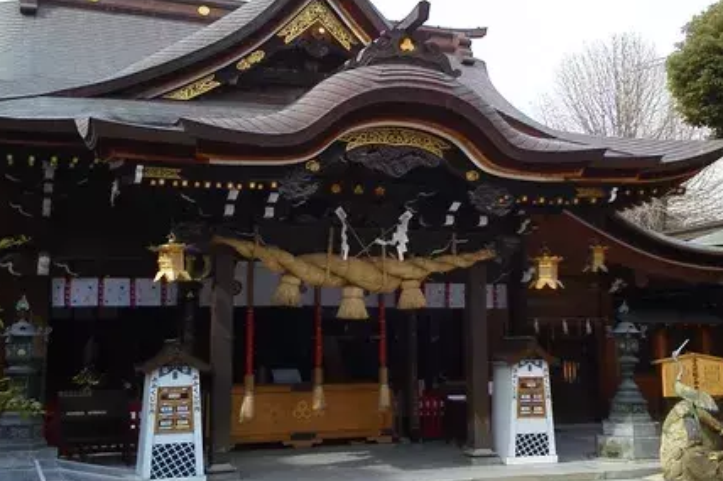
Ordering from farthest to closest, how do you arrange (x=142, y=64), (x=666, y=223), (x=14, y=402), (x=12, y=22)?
(x=666, y=223), (x=12, y=22), (x=142, y=64), (x=14, y=402)

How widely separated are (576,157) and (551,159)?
1.10ft

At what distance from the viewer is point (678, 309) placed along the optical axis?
17032 millimetres

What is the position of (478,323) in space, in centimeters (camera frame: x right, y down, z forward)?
(164, 115, 1193)

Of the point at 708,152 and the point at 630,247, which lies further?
the point at 630,247

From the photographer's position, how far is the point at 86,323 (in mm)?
14427

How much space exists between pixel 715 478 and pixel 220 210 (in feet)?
22.3

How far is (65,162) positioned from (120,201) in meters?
0.91

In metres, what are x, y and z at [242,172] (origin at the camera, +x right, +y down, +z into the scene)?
(-1.39, -0.79, 10.16)

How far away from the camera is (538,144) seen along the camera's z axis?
11246mm

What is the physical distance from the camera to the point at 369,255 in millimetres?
11811

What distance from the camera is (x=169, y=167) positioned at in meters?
9.92

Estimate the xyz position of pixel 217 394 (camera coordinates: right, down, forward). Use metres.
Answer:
(-1.77, 1.89, 10.75)

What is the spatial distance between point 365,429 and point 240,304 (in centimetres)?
304

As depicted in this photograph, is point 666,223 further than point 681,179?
Yes

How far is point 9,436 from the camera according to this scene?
31.9 ft

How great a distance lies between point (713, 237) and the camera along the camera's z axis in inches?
752

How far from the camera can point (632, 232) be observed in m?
15.1

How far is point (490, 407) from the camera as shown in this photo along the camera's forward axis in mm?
12087

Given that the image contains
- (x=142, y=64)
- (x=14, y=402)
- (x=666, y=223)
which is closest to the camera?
(x=14, y=402)

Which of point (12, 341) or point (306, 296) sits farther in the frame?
point (306, 296)

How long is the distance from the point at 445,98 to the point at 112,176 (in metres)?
4.76

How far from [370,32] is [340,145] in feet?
13.0
